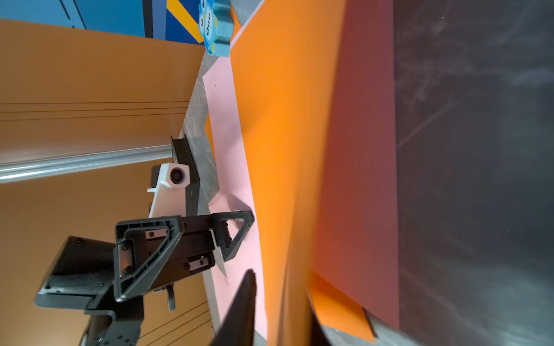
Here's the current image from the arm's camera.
Prompt: Give me the depth of the surface at (128,107).
Response: 17.7 in

Prompt: Could you estimate how far the surface at (87,122) is from the camera?
Response: 18.4 in

Prompt: The surface at (219,214) — depth?
Response: 11.2 in

Prompt: What is the true 3D distance from the surface at (87,122) to the surface at (119,208)?
Response: 15.1 in

Prompt: From where the camera sits, does the surface at (429,27) lie nearer than the surface at (244,49)?
Response: Yes

Prompt: Could you estimate how far the surface at (246,178) is from the camera?
Response: 9.8 in

Prompt: Is the separation between the surface at (119,208) and the camera under 20 in?
Response: No

Prompt: Quick check: how far is the surface at (219,214) from the surface at (128,107)?
Response: 14.2 in

